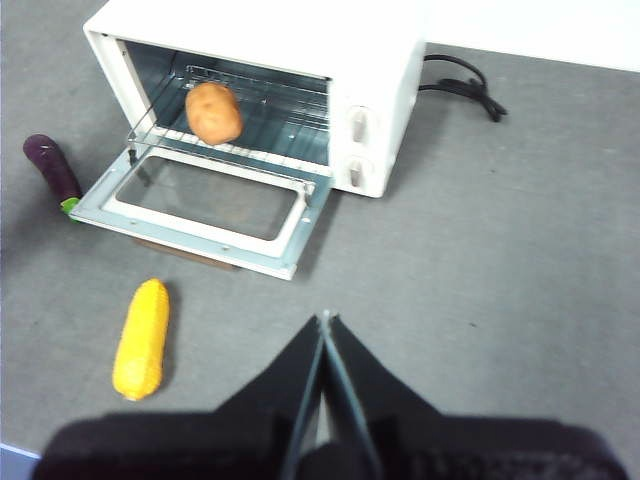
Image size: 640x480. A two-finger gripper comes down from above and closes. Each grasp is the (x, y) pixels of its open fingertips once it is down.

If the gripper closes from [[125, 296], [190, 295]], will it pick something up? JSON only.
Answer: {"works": false, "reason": "off_balance"}

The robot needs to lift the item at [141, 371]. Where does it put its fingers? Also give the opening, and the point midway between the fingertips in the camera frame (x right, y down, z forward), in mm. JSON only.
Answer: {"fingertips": [[113, 343], [182, 341]], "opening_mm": 75, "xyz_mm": [-199, 115, 499]}

